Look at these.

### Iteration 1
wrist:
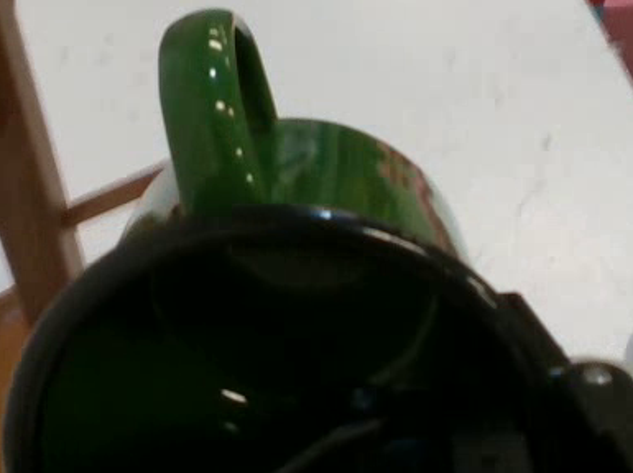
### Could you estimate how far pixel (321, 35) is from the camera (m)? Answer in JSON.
{"estimate_m": 0.685}

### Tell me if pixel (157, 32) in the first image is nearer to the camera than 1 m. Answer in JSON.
{"estimate": true}


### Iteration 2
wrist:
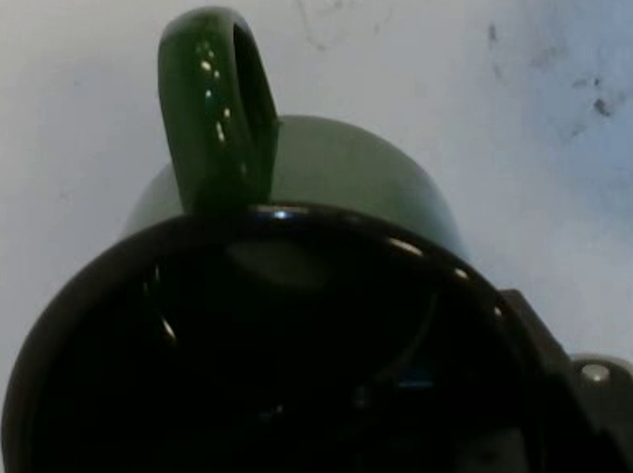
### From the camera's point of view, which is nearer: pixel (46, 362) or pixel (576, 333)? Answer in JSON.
{"estimate": "pixel (46, 362)"}

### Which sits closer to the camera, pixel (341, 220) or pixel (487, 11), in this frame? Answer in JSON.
{"estimate": "pixel (341, 220)"}

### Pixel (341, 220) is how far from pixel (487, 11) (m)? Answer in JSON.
{"estimate_m": 0.163}


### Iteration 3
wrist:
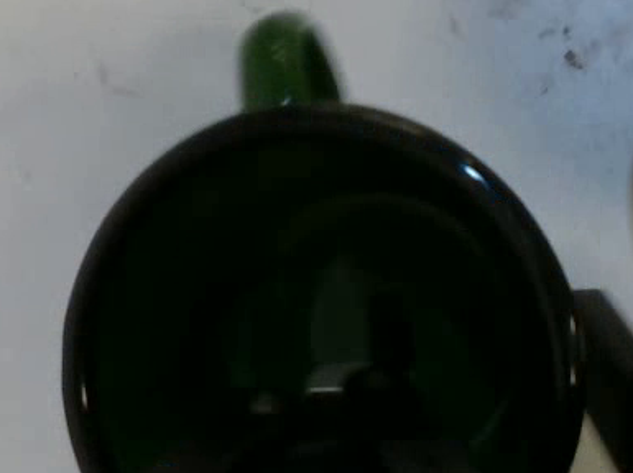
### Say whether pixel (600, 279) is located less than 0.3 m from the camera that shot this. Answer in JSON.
{"estimate": true}

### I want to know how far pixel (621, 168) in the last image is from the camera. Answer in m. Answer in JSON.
{"estimate_m": 0.235}

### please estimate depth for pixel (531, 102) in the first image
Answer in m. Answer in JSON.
{"estimate_m": 0.631}

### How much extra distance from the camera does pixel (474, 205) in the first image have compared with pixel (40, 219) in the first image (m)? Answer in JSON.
{"estimate_m": 0.212}

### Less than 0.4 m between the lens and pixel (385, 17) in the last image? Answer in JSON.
{"estimate": true}

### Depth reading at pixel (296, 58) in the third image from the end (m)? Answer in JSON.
{"estimate_m": 0.669}

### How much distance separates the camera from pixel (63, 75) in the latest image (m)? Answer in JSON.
{"estimate_m": 0.271}

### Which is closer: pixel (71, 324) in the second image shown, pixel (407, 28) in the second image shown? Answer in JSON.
{"estimate": "pixel (71, 324) in the second image shown"}

